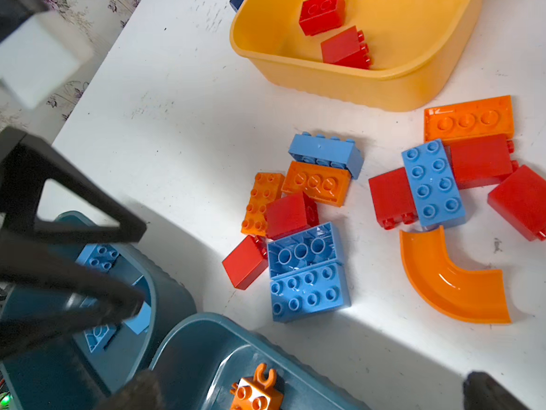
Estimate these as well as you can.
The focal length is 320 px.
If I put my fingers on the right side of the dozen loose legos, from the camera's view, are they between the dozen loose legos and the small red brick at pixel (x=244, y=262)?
no

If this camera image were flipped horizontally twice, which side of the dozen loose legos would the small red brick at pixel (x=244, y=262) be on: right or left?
left

